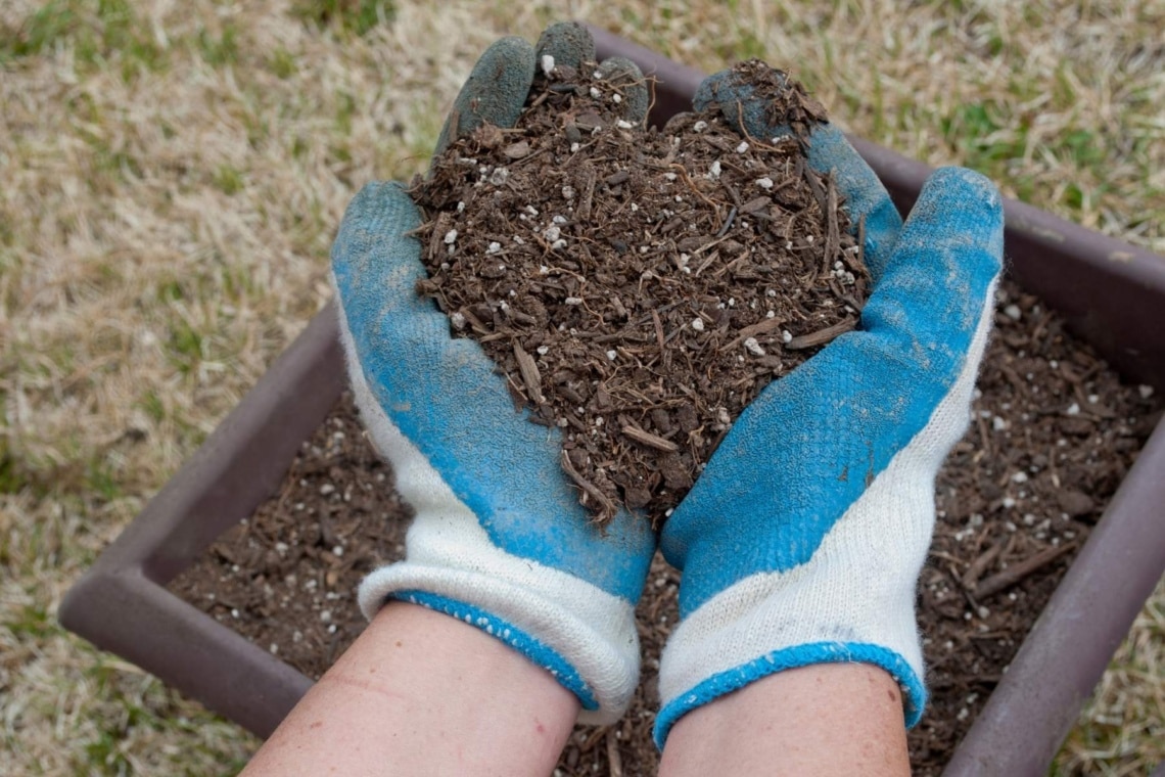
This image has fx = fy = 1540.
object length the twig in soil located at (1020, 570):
42 mm
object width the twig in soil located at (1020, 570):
6 mm
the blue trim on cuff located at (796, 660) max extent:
74 mm
